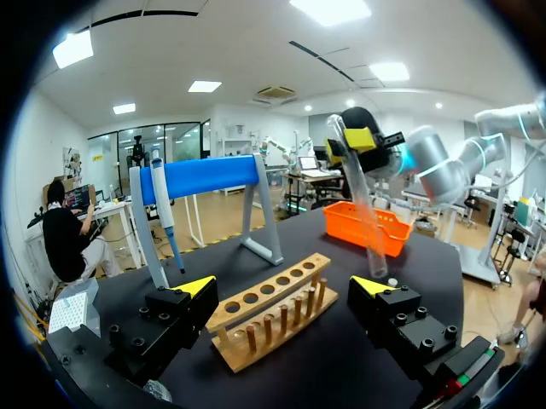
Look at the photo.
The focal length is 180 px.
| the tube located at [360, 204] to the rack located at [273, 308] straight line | 230 millimeters |
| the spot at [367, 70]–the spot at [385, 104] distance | 1769 millimeters |
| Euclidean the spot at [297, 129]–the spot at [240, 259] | 6109 millimeters |
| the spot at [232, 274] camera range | 406 millimeters |
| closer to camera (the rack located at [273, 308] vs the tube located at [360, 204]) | the tube |
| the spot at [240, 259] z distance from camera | 471 millimeters |
